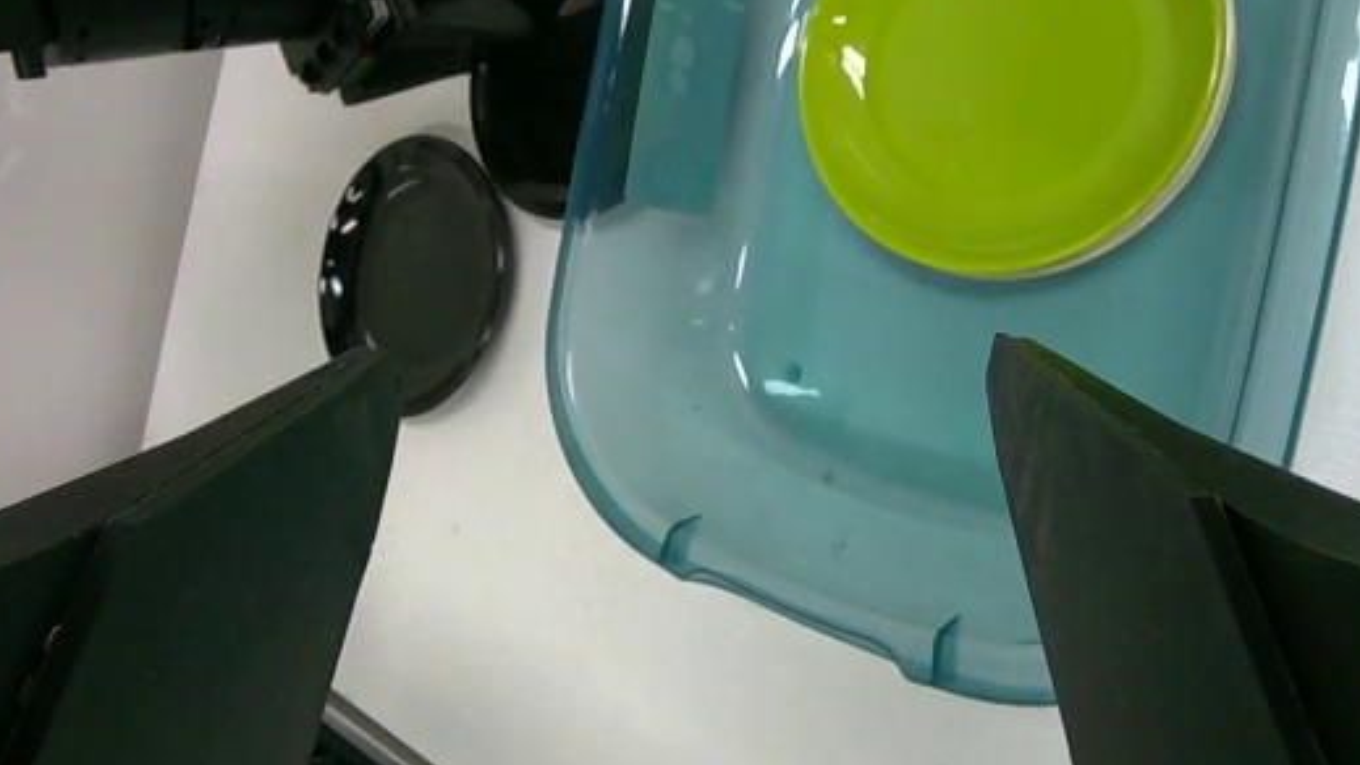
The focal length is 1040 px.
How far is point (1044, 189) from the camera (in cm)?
34.8
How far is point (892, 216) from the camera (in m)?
0.37
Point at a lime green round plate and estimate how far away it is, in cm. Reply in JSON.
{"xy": [1012, 58], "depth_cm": 36.2}
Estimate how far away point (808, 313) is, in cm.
41.9
